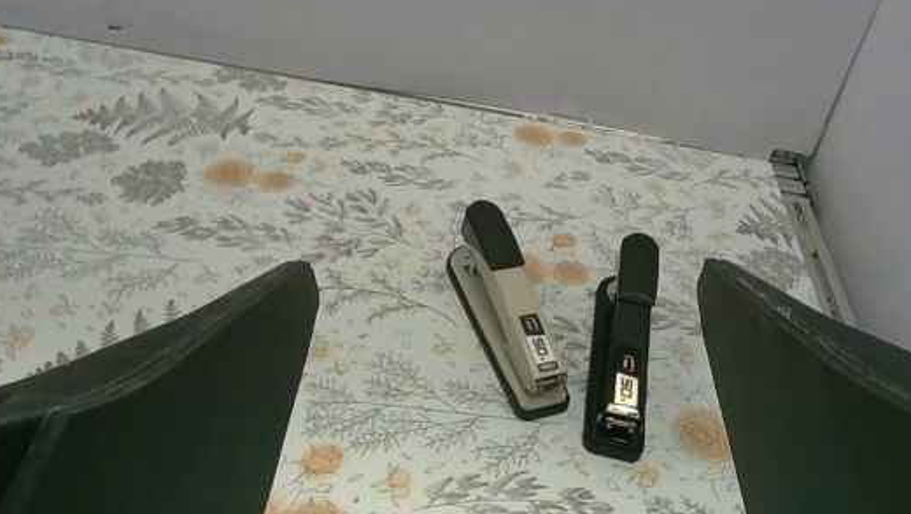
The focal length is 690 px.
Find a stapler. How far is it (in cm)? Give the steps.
Pixel: (486, 271)
Opposite edges: (464, 218), (551, 413)
Size in pixels = √((551 - 464)² + (413 - 218)²) = 214 px
Physical size ≈ 14.6 cm
Distance from the camera = focal length · physical size / size in pixels = 690 · 14.6 / 214 = 47.1 cm
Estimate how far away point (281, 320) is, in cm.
12.6
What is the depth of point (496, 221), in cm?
48.8
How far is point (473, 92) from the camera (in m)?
0.759
